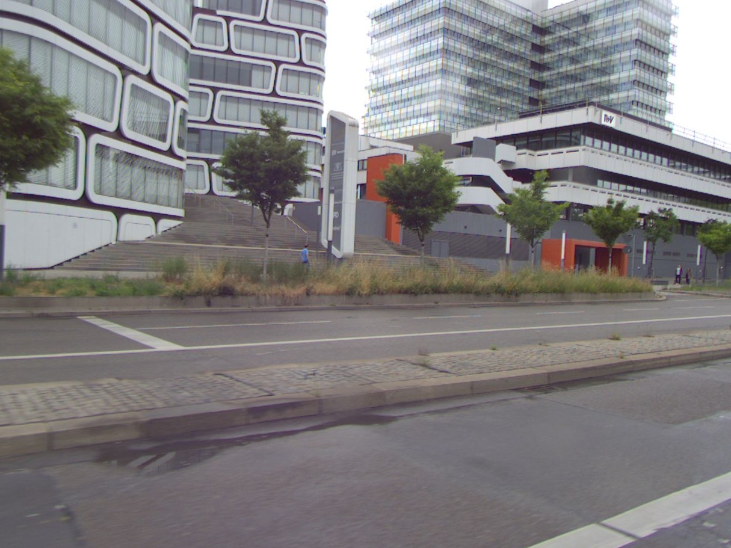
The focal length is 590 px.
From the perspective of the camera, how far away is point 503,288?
27.0 meters

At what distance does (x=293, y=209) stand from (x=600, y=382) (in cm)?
4811

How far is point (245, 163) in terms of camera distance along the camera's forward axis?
1983 cm

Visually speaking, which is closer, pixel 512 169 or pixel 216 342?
pixel 216 342

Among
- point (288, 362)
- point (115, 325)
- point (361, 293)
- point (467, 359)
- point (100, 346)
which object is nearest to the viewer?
point (288, 362)

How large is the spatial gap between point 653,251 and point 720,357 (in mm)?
79500

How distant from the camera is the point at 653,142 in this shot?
75928 millimetres

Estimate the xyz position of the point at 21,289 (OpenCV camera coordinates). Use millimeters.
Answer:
(-9269, 395, 15022)

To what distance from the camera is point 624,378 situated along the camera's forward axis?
360 inches

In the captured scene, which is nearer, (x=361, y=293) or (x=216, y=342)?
(x=216, y=342)

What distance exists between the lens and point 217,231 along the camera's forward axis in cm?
3617

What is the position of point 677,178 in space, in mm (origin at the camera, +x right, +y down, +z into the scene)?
(40052, -11986, 82039)

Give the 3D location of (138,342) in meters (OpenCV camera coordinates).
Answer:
(-4.01, 1.17, 10.06)

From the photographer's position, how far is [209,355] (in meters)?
9.04

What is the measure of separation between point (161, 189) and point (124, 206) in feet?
12.6

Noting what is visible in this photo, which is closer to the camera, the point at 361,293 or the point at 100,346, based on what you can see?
the point at 100,346

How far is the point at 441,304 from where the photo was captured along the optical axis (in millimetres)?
23915

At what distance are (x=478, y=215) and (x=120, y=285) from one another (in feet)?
154

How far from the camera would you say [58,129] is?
15151mm

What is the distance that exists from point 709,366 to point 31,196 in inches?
955

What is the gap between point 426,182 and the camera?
24838 mm

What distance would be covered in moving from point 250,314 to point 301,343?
220 inches

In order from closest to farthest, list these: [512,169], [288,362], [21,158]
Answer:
[288,362], [21,158], [512,169]
